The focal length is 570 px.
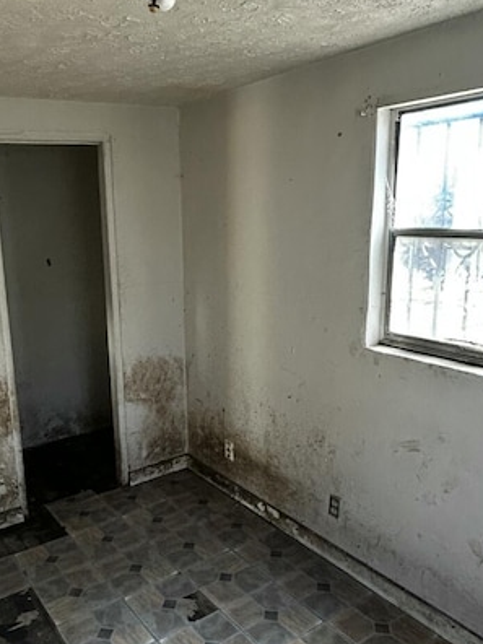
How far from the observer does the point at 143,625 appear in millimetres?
2394

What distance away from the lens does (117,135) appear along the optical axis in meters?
3.28

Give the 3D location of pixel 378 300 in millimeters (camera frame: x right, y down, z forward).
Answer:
(571, -90, 2586)

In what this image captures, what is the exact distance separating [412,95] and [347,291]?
830 mm

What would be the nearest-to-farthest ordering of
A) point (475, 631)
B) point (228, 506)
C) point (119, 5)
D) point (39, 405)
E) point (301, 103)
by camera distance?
1. point (119, 5)
2. point (475, 631)
3. point (301, 103)
4. point (228, 506)
5. point (39, 405)

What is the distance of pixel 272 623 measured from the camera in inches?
96.1

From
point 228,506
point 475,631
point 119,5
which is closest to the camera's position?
point 119,5

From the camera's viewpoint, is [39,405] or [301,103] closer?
[301,103]

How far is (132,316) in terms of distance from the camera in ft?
11.5

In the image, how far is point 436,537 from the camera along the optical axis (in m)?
2.43

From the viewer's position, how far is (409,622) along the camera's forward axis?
8.19ft

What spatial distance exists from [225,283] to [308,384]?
2.67 ft

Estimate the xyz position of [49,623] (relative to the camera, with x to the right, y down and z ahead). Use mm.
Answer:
(-850, 1328, 2378)

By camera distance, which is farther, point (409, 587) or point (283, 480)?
point (283, 480)

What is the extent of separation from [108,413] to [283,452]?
2.08 meters

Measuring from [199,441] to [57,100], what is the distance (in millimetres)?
2261

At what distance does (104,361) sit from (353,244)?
8.88 ft

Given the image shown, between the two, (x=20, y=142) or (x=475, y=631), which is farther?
(x=20, y=142)

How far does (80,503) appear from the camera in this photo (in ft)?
11.1

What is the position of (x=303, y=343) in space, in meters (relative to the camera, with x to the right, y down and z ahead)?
(0.29, 0.12, 2.92)

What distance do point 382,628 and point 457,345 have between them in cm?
122

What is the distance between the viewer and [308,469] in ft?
9.81

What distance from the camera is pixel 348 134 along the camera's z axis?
2.56 meters
